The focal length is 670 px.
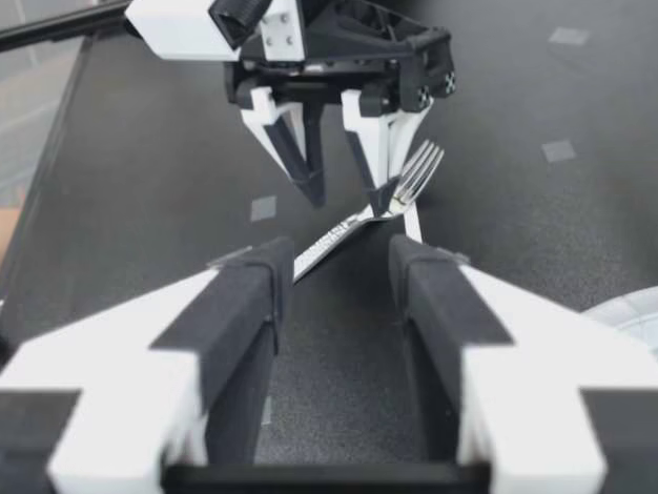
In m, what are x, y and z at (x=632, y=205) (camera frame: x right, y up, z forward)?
(0.193, 0.026, 0.427)

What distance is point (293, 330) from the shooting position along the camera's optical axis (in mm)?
423

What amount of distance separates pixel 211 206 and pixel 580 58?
1.037 ft

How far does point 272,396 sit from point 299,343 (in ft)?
0.127

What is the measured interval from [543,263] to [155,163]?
0.337 m

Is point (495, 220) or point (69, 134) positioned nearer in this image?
point (495, 220)

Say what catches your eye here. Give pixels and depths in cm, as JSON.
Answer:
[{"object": "fork", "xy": [412, 173], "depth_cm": 48.9}]

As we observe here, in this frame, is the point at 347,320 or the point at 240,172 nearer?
the point at 347,320

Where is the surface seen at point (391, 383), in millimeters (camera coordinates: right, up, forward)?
(36, -78, 380)

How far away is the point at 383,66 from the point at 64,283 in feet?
1.003

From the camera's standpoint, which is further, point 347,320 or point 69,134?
point 69,134

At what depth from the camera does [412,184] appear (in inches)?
18.96

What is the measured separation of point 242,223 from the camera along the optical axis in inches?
19.66

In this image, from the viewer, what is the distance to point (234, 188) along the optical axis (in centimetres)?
52.9

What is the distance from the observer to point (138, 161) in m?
0.585

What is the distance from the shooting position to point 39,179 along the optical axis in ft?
1.977

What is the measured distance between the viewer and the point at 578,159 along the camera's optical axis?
46.4 cm

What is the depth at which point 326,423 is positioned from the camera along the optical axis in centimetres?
37.3
